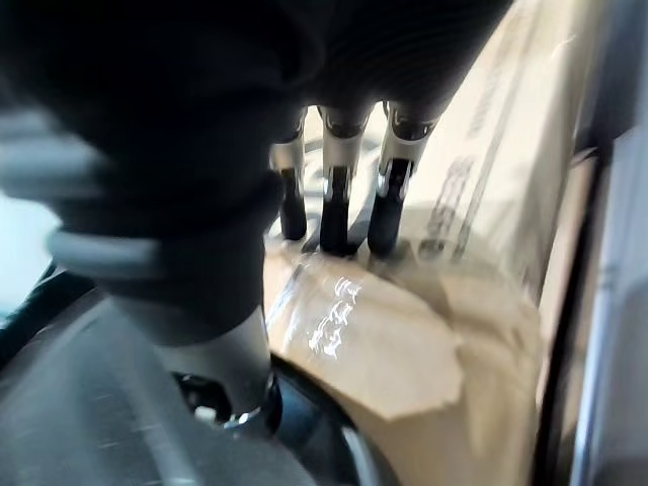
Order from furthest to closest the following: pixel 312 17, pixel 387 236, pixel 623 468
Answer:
pixel 387 236
pixel 623 468
pixel 312 17

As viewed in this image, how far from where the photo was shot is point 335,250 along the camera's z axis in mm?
160

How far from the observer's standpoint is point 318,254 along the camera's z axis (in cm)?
16.2

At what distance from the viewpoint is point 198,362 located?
84 mm

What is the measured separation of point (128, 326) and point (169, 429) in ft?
0.161

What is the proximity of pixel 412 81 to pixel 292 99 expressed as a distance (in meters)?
0.034

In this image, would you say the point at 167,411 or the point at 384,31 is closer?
the point at 384,31

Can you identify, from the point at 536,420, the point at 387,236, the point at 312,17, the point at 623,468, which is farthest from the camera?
the point at 387,236

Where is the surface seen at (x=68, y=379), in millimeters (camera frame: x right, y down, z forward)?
(-95, 47, 116)

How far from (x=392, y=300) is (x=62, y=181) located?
0.120 metres

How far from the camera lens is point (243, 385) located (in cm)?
9.5

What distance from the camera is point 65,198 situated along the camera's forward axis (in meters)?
0.053

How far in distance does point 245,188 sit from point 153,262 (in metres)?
0.024

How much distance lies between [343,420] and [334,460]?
1.3 centimetres

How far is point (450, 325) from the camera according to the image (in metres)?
0.132

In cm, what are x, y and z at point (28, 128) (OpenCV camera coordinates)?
(-4.3, -1.9, 4.5)

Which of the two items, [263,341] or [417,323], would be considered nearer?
[263,341]

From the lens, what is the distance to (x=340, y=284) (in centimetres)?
14.6

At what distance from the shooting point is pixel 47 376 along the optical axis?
4.70 inches

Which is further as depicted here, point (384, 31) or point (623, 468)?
point (623, 468)

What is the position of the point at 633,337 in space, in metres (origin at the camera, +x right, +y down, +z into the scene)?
(0.105, 0.027, 0.100)

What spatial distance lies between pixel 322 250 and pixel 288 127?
3.62 inches

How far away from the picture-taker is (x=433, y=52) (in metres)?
0.070
